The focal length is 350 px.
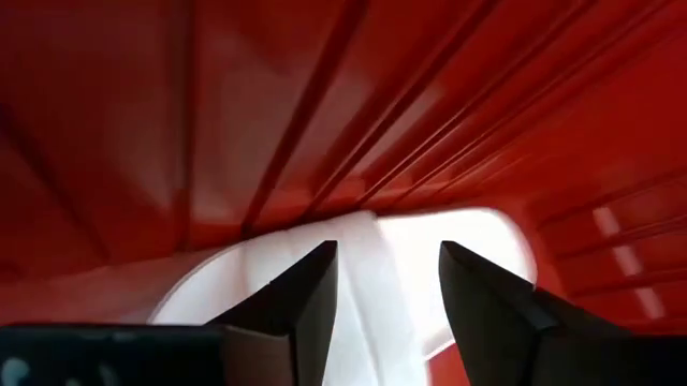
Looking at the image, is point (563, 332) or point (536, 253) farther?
point (536, 253)

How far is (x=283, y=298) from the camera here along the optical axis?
71 mm

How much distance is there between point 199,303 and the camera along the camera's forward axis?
153 mm

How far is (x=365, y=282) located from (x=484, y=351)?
0.094 meters

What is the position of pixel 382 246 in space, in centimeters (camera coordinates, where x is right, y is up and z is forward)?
(1.8, -2.5, 17.5)

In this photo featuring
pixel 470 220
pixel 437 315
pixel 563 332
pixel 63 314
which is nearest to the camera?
pixel 563 332

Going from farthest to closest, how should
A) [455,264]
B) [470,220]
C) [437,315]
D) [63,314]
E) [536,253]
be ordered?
[536,253] > [470,220] > [437,315] > [63,314] > [455,264]

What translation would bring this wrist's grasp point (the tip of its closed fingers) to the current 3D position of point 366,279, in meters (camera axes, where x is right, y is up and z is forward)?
(-0.001, -0.021, 0.057)

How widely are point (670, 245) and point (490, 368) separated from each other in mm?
245

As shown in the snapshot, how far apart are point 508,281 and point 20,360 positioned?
0.261ft

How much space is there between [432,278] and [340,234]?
7.1cm

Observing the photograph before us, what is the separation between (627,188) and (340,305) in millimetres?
230

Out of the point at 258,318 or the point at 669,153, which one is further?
the point at 669,153

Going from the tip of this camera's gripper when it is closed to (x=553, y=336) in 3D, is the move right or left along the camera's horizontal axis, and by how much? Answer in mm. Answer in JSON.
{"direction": "right", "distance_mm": 23}

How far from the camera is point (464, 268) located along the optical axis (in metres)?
0.084

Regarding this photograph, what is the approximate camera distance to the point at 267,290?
7.3 centimetres

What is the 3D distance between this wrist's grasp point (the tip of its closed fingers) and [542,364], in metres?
0.058

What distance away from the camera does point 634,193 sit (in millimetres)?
245

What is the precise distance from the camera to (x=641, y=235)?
24.5 cm

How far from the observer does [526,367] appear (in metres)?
0.062

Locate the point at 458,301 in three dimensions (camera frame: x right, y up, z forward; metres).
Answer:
(0.028, -0.027, 0.088)

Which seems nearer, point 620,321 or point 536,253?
point 620,321

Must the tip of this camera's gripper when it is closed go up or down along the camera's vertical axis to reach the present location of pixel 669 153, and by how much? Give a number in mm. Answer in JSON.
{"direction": "up", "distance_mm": 47}

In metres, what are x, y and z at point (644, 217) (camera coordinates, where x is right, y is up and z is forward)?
(0.210, -0.014, 0.242)

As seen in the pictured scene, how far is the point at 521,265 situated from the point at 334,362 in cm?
16.3

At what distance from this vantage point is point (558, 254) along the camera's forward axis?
0.972 feet

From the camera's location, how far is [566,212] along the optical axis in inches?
11.32
